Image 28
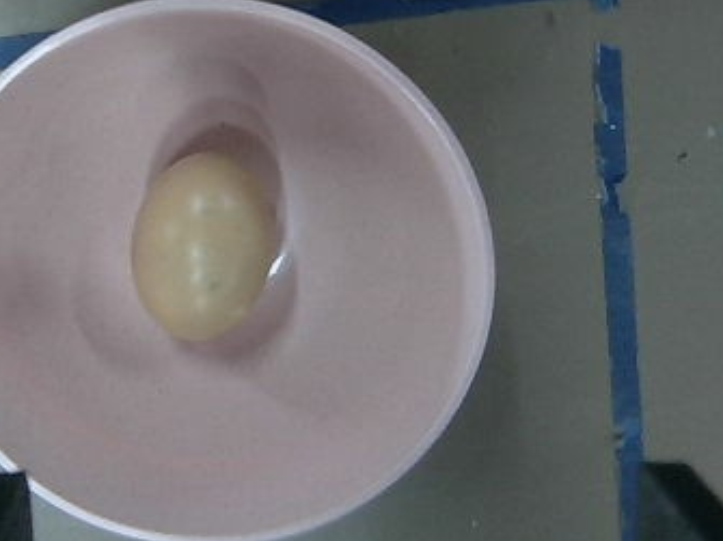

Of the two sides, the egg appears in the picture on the left.
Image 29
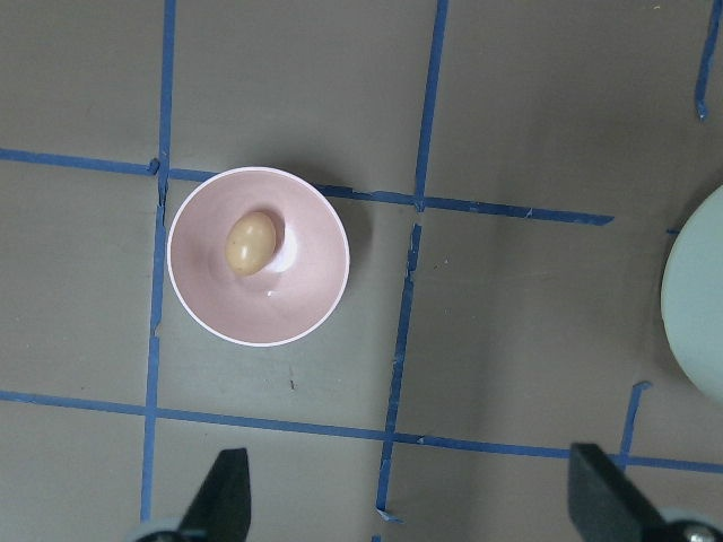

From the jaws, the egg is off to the left as seen in the photo.
